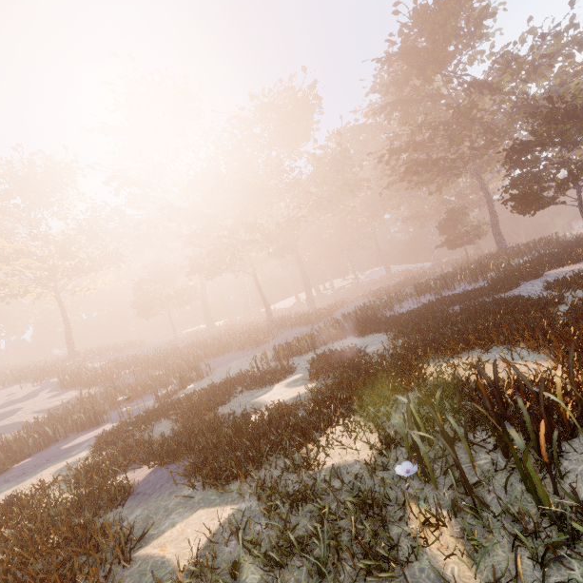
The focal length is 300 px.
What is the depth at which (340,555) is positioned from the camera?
338 cm

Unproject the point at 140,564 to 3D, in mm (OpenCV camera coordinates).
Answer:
(-2340, 4229, 4709)

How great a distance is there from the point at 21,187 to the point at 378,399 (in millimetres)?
48806

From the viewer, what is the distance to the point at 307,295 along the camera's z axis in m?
51.1

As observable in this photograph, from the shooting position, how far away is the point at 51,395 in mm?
27144

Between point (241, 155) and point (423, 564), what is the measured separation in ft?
162

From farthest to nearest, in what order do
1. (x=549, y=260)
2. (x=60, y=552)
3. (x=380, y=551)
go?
1. (x=549, y=260)
2. (x=60, y=552)
3. (x=380, y=551)

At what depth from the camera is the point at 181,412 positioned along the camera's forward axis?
13.1 m

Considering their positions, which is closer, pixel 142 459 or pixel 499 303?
pixel 142 459

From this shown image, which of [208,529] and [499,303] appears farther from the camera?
[499,303]

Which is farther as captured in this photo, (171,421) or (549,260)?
(549,260)

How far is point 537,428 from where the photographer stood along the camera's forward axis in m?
4.32

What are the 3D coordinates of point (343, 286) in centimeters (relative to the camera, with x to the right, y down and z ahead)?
(1373, -125, 7948)

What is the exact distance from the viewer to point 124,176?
40.2 meters

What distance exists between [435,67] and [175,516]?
122ft

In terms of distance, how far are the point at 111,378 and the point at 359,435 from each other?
29282 millimetres

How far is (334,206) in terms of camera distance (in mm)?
48093

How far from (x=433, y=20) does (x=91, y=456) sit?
40.5 meters

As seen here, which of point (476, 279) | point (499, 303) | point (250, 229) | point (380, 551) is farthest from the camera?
point (250, 229)

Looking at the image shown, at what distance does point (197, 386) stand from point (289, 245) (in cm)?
3032

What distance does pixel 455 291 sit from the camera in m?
21.4

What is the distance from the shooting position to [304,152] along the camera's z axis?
51286 millimetres

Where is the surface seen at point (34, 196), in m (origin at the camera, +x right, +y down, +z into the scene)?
(-31.75, -11.77, 38.12)
